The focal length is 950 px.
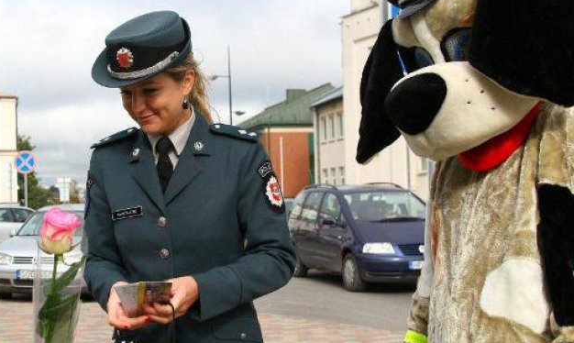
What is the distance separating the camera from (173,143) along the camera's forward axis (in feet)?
9.89

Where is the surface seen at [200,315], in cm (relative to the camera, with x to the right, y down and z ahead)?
(-25, 41, 272)

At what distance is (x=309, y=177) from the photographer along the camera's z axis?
70.2 meters

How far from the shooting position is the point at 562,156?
2529 mm

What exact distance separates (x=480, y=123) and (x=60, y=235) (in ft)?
3.86

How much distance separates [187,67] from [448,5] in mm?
833

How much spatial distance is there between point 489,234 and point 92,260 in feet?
4.03

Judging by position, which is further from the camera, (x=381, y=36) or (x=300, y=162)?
(x=300, y=162)

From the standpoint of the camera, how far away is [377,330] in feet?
34.3

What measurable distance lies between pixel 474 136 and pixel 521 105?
0.15 m

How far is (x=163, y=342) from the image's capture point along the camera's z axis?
280 cm

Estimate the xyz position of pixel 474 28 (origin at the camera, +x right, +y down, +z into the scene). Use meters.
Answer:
(0.50, -0.38, 2.58)

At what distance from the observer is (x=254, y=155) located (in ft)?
9.87

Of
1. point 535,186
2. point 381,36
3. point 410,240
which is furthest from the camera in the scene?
point 410,240

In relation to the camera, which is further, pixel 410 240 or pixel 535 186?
pixel 410 240

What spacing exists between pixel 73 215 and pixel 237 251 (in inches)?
20.5

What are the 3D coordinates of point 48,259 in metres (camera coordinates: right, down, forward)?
(-0.69, 0.25, 2.71)

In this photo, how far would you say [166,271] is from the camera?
2.86 metres

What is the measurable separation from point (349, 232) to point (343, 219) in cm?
38

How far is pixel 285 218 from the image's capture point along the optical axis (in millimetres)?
3020

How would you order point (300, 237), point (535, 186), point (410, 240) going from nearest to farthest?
point (535, 186), point (410, 240), point (300, 237)

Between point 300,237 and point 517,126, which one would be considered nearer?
point 517,126

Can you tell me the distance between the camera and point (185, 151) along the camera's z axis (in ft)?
9.74
